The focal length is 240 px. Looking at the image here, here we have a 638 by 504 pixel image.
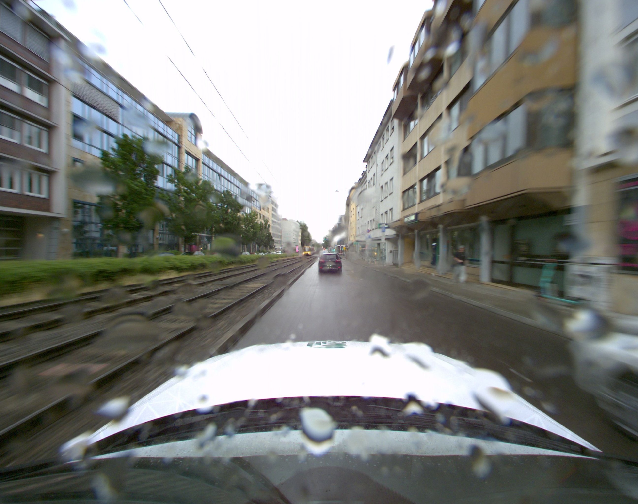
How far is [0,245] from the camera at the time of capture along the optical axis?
17673mm

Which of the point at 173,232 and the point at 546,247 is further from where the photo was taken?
the point at 173,232

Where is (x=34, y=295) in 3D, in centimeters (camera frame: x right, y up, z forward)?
(-812, -124, 671)

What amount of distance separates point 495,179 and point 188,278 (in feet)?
45.8

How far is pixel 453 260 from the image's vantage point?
418 inches

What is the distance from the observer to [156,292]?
905cm

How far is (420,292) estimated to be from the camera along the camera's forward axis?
884 centimetres

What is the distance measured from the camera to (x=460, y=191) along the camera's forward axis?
11489mm

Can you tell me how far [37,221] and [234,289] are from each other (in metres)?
19.1

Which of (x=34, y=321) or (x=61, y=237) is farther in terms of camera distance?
(x=61, y=237)

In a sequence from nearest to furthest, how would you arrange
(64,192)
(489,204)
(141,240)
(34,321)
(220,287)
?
1. (34,321)
2. (489,204)
3. (220,287)
4. (64,192)
5. (141,240)

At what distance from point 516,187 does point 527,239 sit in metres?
2.08

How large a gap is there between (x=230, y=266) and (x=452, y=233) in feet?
59.1

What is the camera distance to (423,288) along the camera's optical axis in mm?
9750

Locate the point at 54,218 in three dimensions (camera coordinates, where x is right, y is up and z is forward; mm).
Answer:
(-19788, 2319, 17571)

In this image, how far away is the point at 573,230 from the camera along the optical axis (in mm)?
6105

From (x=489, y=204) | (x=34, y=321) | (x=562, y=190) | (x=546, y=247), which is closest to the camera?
(x=34, y=321)

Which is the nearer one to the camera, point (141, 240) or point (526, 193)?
point (526, 193)

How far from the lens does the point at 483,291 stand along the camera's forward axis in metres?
7.92

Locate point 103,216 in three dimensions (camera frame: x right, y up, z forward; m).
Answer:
(-17.71, 2.70, 19.24)

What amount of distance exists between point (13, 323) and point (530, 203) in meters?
13.2

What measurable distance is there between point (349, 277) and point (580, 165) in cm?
1034

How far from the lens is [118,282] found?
383 inches
